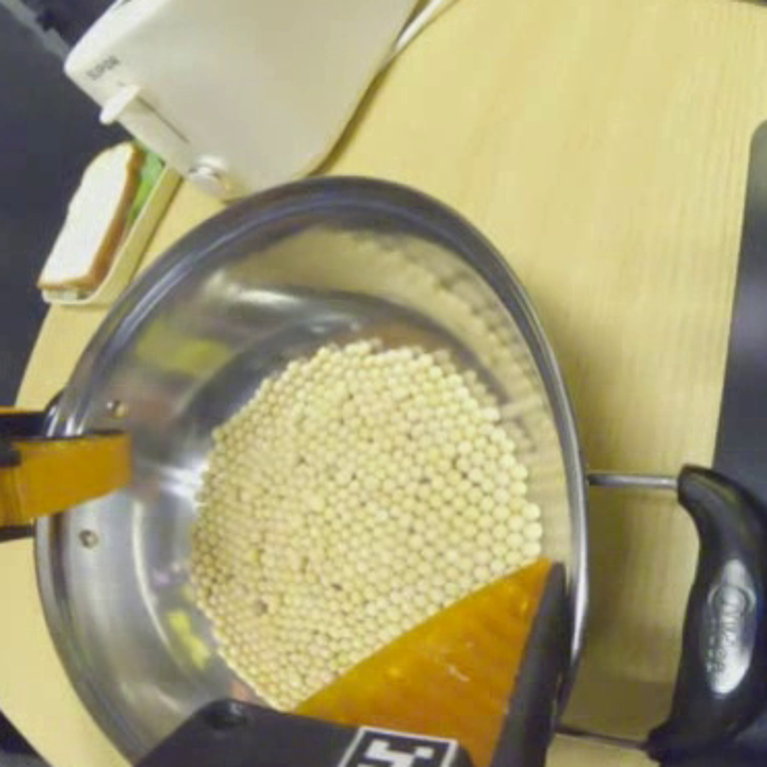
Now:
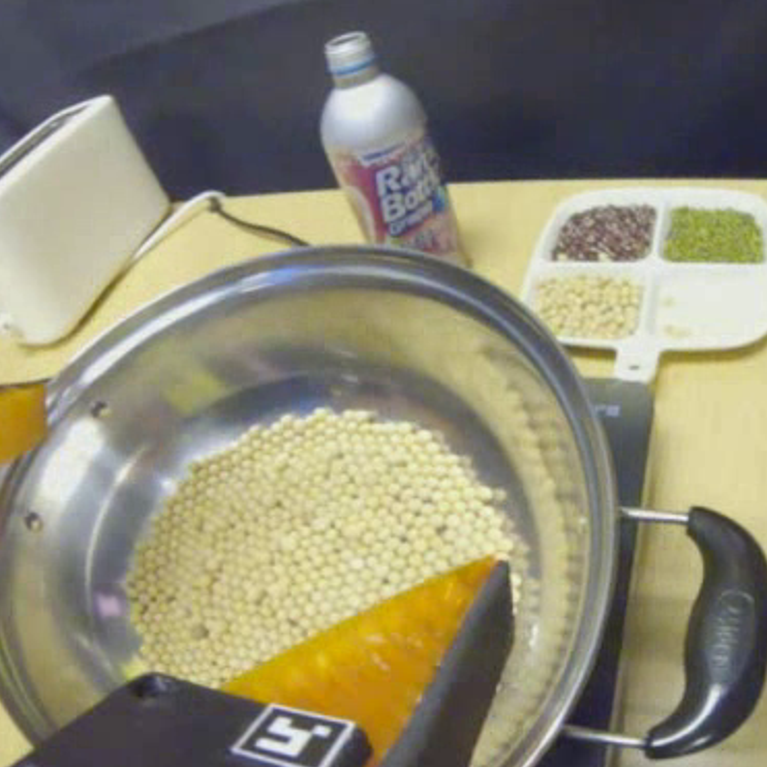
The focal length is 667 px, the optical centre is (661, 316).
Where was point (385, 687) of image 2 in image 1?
on the gripper
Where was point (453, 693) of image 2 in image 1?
on the gripper
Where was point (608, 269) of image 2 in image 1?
out of view
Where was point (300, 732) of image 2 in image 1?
on the gripper
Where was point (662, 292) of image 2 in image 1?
out of view
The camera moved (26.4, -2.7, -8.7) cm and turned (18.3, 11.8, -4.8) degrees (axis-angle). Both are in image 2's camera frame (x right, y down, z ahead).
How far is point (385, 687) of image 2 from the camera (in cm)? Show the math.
Same point in image 1: it moves with the camera, so can't triangulate
Depth ~ 8.8 cm
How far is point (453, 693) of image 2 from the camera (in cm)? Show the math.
Same point in image 1: it moves with the camera, so can't triangulate
Depth ~ 9.3 cm
